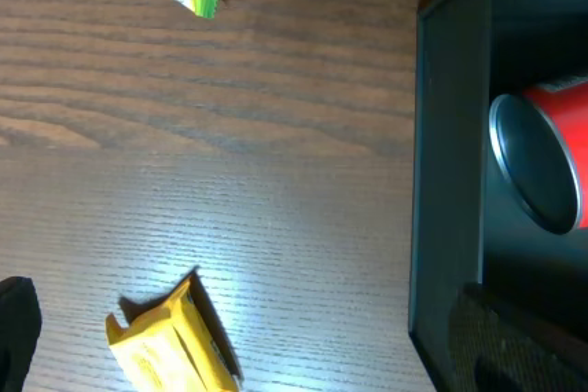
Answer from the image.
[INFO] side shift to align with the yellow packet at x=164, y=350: 1.6 inches to the left.
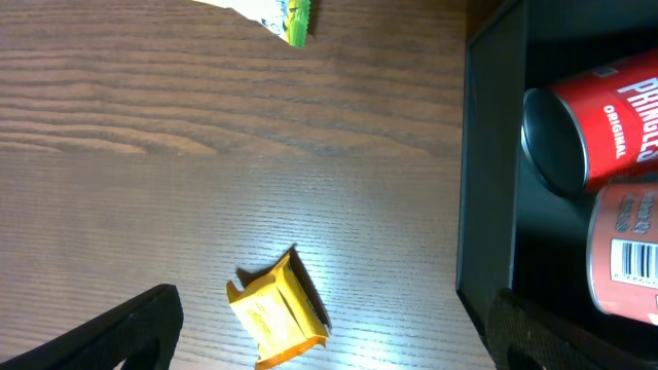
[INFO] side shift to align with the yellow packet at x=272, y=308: 1.7 inches to the left.
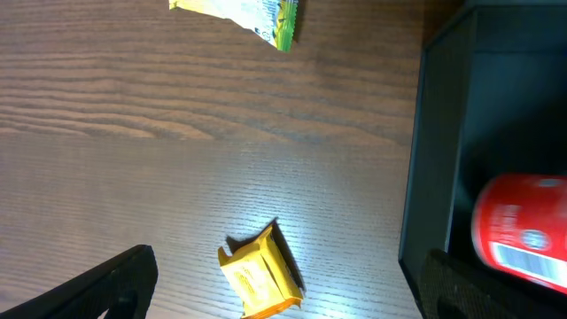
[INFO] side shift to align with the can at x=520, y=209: 5.6 inches to the right.
